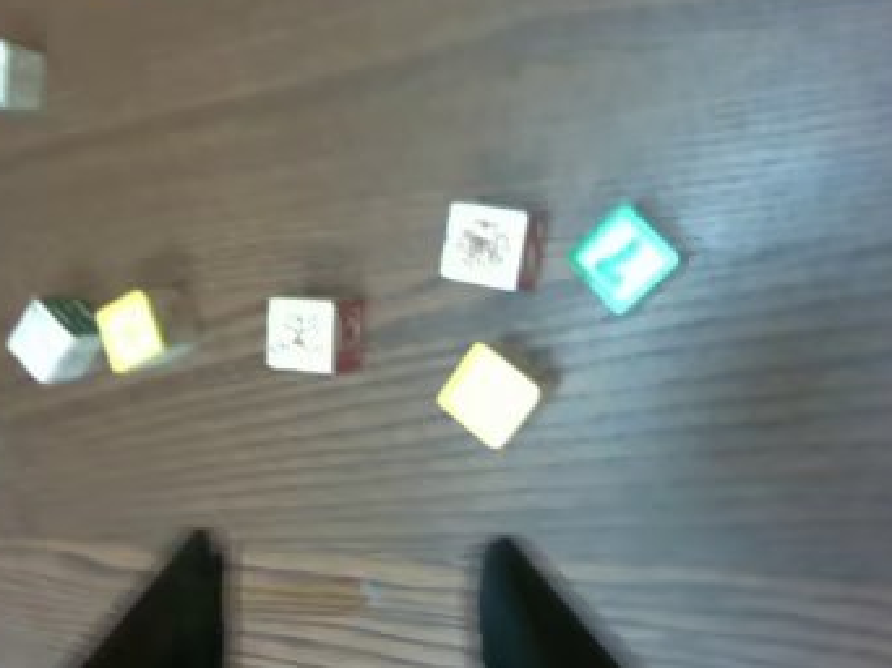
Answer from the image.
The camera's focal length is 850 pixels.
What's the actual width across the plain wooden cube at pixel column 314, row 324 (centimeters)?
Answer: I'd say 4.0cm.
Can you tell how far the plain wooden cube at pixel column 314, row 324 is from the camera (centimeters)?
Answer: Maybe 35.0cm.
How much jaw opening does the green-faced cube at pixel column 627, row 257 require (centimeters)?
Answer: Roughly 2.9cm.
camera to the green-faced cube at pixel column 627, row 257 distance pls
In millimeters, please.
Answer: That's 298mm.
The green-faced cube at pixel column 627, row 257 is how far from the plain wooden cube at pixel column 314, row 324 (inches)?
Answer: I get 5.0in.
